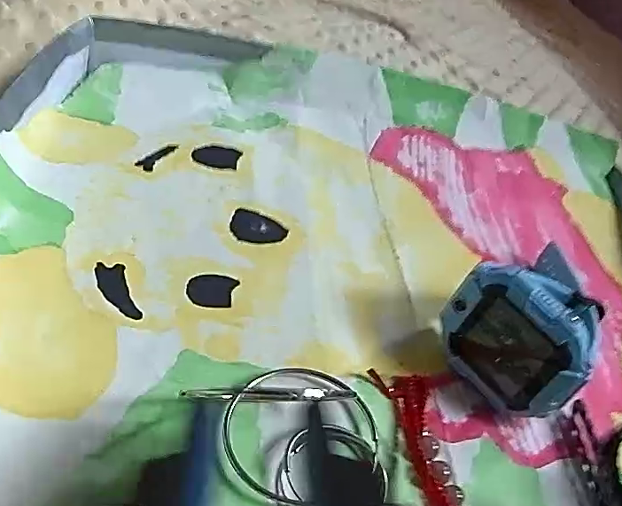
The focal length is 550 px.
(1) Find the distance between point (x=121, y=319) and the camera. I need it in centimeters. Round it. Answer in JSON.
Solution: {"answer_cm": 16}
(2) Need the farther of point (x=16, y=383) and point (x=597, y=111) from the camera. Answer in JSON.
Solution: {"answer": "point (x=597, y=111)"}
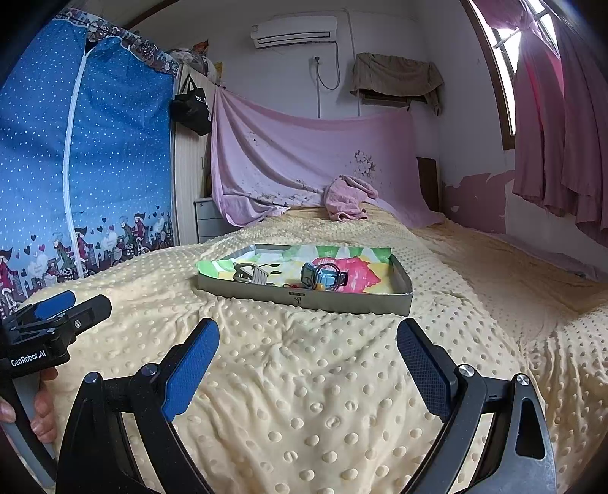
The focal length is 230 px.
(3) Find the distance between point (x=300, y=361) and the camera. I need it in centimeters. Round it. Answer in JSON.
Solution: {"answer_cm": 23}
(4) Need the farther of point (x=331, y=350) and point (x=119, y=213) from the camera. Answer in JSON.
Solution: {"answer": "point (x=119, y=213)"}
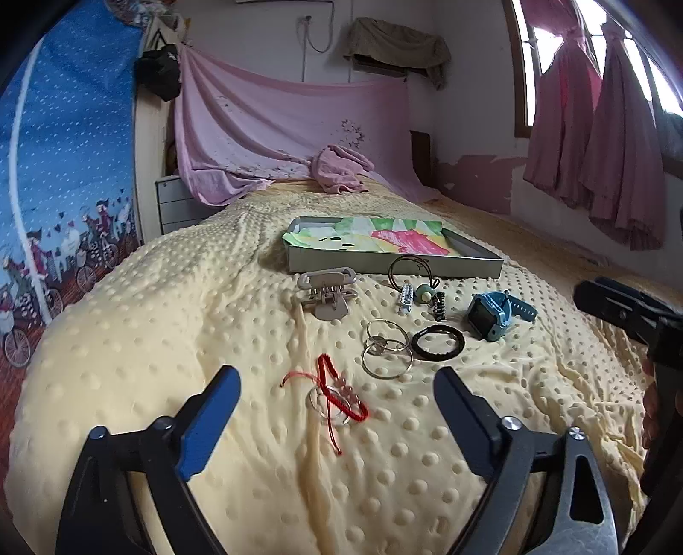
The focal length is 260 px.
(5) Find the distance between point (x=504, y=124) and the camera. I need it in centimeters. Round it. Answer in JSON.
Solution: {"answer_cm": 104}
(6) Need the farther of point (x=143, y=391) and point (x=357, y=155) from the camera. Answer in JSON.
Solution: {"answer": "point (x=357, y=155)"}
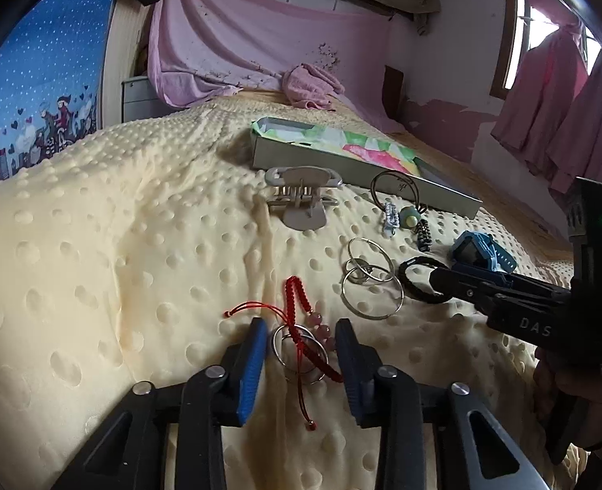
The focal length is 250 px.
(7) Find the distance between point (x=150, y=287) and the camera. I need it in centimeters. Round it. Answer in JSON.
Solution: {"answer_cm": 10}
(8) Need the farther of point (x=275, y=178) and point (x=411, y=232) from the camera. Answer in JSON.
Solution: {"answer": "point (x=411, y=232)"}
